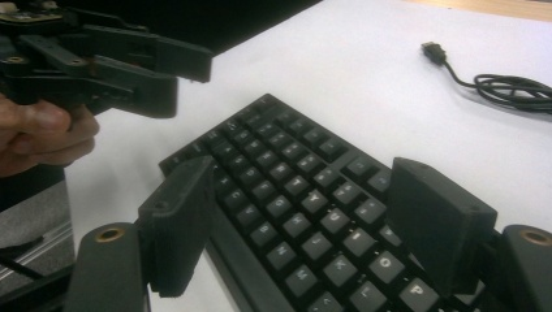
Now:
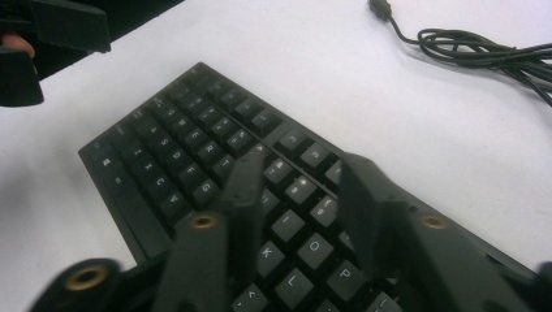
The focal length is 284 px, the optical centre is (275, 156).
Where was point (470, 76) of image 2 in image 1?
[529, 119]
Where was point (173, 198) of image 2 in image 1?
[249, 210]
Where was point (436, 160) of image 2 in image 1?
[498, 195]
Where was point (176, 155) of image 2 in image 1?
[249, 172]
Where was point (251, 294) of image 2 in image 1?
[327, 301]
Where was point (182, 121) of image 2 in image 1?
[254, 143]
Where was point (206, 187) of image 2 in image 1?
[279, 203]
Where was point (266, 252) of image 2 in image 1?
[339, 265]
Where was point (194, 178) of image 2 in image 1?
[267, 194]
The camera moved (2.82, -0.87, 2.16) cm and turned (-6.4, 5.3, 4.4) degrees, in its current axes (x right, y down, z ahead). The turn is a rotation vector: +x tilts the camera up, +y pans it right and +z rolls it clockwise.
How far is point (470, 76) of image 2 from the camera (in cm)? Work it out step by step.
Same point in image 1: (529, 119)
Lens distortion: small
Corrected for the turn = (529, 119) rotated by (6.4, -5.3, -4.4) degrees = (486, 72)
Parallax in x = 486 - 470 = 16 px
Pixels from centre = 486 - 275 = 211 px
Depth = (focal length × move right - pixels from centre × move ahead) / parallax = (284 × 2.82 - 211 × 2.16) / 16 = (800.88 - 455.76) / 16 = 345.12 / 16 = 21.6 cm
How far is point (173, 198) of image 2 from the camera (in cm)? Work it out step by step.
Same point in image 1: (249, 210)
Lens distortion: small
Corrected for the turn = (249, 210) rotated by (6.4, -5.3, -4.4) degrees = (226, 181)
Parallax in x = 226 - 173 = 53 px
Pixels from centre = 226 - 275 = -49 px
Depth = (focal length × move right - pixels from centre × move ahead) / parallax = (284 × 2.82 - (-49) × 2.16) / 53 = (800.88 - (-105.84)) / 53 = 906.72 / 53 = 17.1 cm
